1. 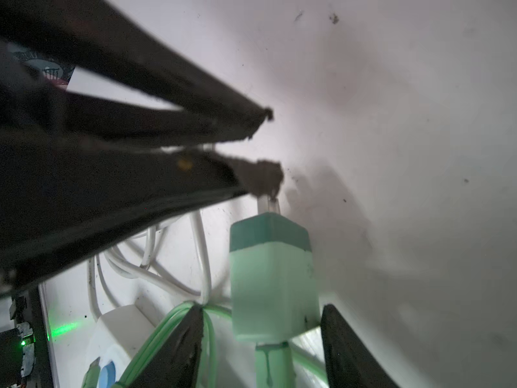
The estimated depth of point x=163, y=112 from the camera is 6.8 centimetres.
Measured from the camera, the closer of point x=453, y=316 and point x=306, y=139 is point x=453, y=316.
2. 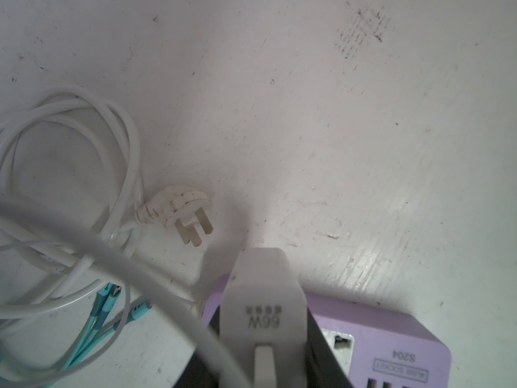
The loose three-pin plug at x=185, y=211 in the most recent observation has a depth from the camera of 15.7 centimetres.
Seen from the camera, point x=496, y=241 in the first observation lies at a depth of 8.0 centimetres.
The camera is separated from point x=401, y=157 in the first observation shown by 9.8 centimetres.
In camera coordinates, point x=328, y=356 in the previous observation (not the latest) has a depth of 8.5 centimetres.
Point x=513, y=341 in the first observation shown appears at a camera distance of 7.7 centimetres.
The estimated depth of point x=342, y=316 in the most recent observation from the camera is 14.5 centimetres.
